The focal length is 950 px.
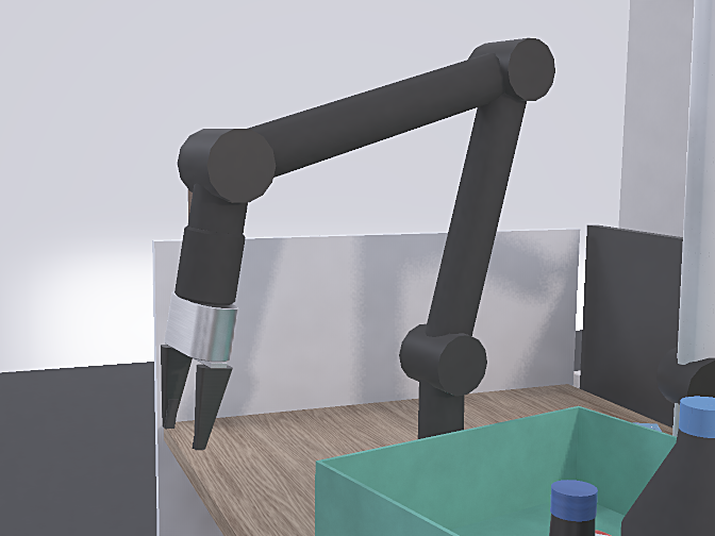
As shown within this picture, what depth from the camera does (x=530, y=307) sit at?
1.761m

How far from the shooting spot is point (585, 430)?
1.217 meters

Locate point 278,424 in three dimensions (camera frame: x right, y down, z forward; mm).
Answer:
(-128, 253, 1529)

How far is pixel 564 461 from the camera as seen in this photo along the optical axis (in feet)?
4.006

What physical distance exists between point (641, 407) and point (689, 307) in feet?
1.894

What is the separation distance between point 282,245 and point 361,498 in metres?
0.692

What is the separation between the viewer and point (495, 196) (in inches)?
46.56

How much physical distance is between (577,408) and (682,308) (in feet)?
0.602

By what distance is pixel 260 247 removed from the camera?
5.087 feet

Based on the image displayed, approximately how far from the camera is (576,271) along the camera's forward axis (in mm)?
1788

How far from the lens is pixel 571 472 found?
1232 millimetres

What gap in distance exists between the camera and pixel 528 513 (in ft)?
3.861

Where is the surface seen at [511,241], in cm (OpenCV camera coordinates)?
(27.8, -4.7, 172.7)

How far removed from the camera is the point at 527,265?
1746 millimetres

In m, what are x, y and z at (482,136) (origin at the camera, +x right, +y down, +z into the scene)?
(0.155, -0.163, 1.184)

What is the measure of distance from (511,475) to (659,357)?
575 mm

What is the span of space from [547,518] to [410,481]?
0.659ft

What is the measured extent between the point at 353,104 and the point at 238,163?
0.551 ft
